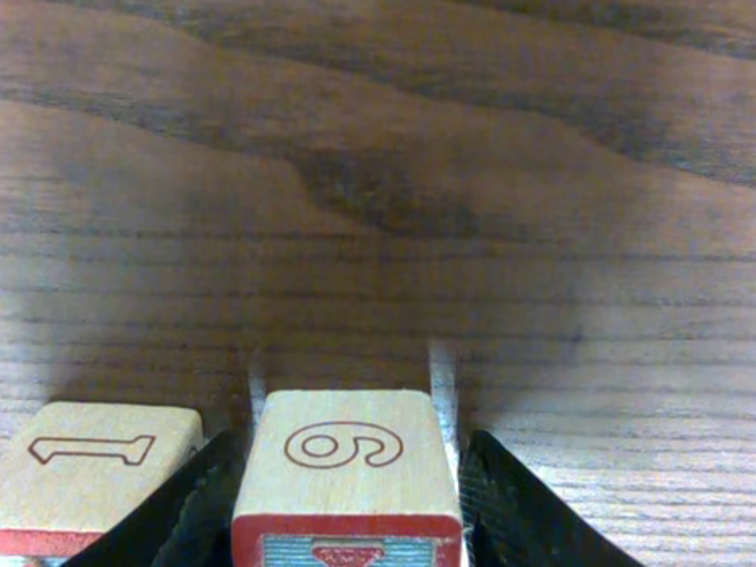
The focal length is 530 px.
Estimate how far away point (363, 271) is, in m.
0.088
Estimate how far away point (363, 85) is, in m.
0.079
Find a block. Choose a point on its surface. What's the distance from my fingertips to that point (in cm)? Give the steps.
Where the fingertips would meet: pixel (343, 461), depth ~ 9.5 cm
Block: pixel (347, 501), depth ~ 7.0 cm
Forward = object depth - fingertip depth = 7.0 - 9.5 = -2.5 cm
Right of the fingertips ~ 0.1 cm
Down from the fingertips ~ -0.3 cm
Distance = sqrt(forward**2 + right**2 + down**2) = sqrt((-2.5)**2 + 0.1**2 + (-0.3)**2) = 2.5 cm
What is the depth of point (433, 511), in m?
0.069
